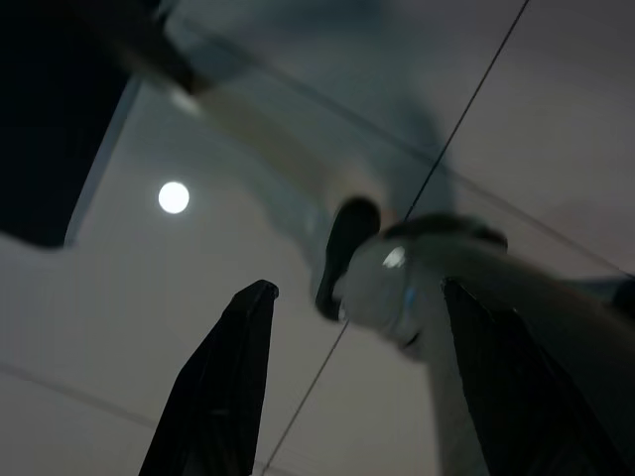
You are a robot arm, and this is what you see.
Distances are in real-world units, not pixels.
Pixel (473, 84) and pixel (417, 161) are 13.1cm apart.
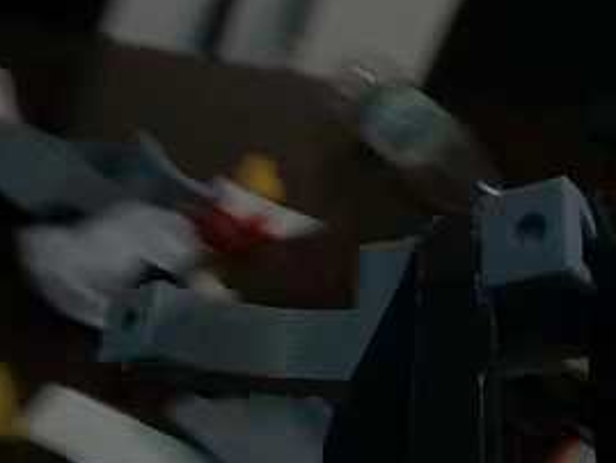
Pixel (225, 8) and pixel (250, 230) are 48.3cm apart.
